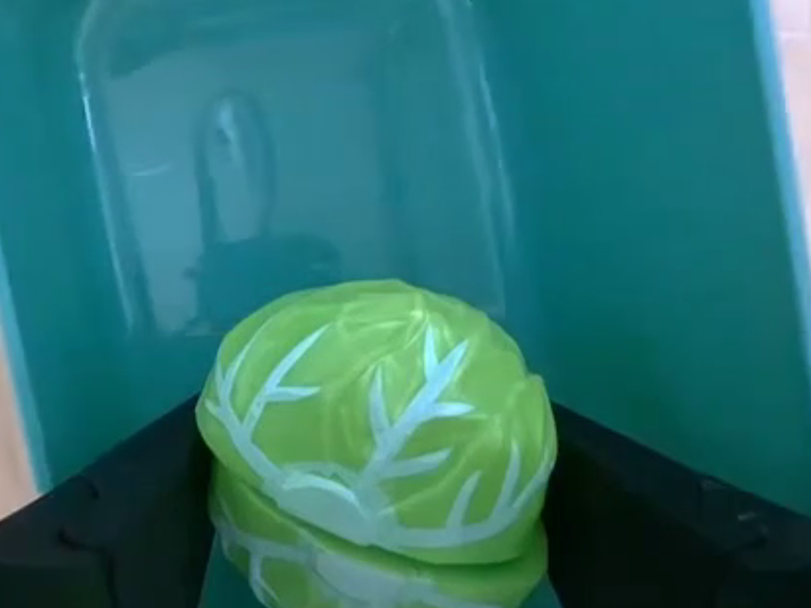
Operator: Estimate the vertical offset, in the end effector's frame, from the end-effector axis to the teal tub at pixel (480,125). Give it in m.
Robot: 0.048 meters up
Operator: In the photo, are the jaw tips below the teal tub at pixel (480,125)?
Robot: yes
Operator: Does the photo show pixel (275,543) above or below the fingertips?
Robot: below
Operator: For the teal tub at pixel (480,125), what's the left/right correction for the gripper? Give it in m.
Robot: 0.023 meters right
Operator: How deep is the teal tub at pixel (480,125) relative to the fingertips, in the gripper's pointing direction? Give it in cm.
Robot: 3.9 centimeters
